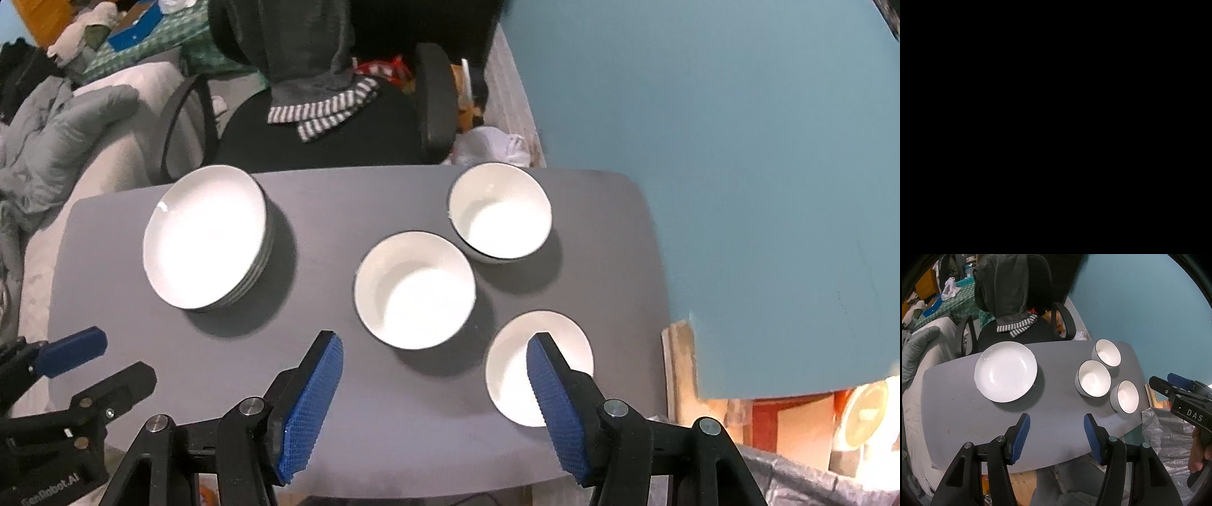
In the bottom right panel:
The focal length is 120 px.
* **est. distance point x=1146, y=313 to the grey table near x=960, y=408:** 80.3 centimetres
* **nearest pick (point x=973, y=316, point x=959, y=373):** point x=959, y=373
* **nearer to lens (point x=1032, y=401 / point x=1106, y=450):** point x=1106, y=450
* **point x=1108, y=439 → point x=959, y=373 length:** 42.1 centimetres
